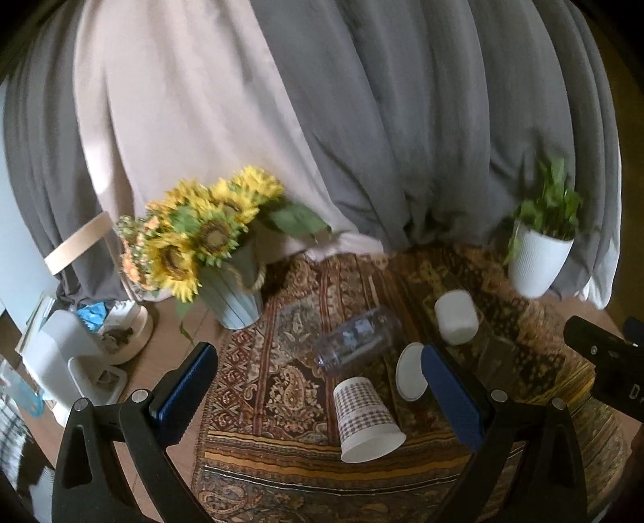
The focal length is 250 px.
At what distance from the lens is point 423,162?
15.39 inches

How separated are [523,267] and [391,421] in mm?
393

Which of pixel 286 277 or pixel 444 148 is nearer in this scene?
pixel 444 148

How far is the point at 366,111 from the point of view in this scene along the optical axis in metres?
0.32

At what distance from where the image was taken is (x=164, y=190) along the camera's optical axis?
401 mm

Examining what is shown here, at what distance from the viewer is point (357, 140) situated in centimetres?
36.3

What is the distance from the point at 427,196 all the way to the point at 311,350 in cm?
35.5

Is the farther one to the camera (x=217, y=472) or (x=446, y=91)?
(x=446, y=91)

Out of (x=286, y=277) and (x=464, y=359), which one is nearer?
(x=464, y=359)

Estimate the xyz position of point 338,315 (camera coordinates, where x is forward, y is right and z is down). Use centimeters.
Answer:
(44.9, 3.5, 7.8)

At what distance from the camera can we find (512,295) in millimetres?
397

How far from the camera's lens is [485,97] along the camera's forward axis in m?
0.25

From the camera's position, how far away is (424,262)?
52.4 cm

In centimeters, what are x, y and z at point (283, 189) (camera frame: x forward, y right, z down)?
(42.2, -6.4, -14.8)

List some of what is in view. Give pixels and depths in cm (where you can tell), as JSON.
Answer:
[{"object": "white lid", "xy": [410, 370], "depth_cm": 30.3}, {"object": "clear plastic cup", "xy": [356, 335]}, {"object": "checked paper cup", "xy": [364, 418], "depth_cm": 22.6}, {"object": "patterned cloth", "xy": [274, 462], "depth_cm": 24.3}, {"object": "sunflower pot", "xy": [233, 300], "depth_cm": 40.4}, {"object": "white cylinder", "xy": [456, 316], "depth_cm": 33.0}]

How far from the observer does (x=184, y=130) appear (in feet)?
1.15

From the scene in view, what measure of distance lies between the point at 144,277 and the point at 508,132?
0.68 metres

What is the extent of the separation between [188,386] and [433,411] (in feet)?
1.02
